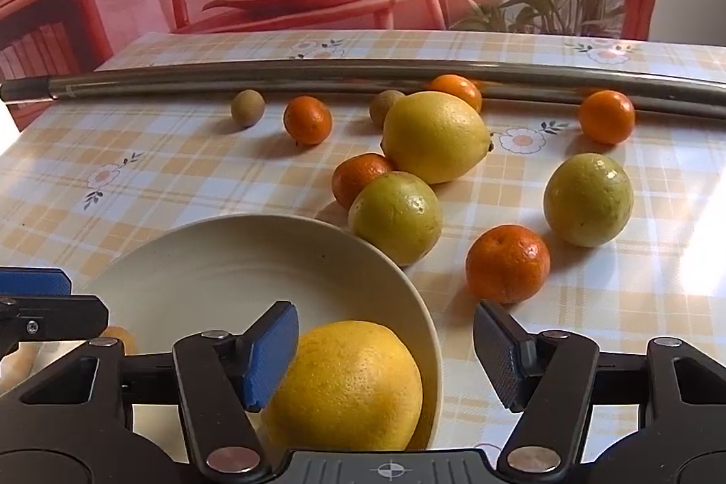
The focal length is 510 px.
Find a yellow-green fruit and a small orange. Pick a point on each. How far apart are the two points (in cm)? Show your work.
Yellow-green fruit: pixel (394, 214), depth ≈ 24.5 cm
Small orange: pixel (508, 260), depth ≈ 22.4 cm
Offset in the image plane ≈ 5.5 cm
Depth offset = 24.5 − 22.4 = 2.1 cm
Straight-line distance = √(offset in the image plane² + depth offset²) = √(5.5² + 2.1²) = 5.9 cm
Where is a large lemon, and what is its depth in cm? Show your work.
Pixel: (433, 137)
Edge pixels: (388, 113), (480, 159)
Size in the image = √((480 − 388)² + (159 − 113)²) = 103 px
Real size ≈ 6.0 cm
Depth = focal length × real size / size in the image = 510 × 6.0 / 103 = 29.7 cm
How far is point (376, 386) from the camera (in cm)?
15.6
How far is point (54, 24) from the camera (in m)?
0.596
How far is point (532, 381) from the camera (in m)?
0.091
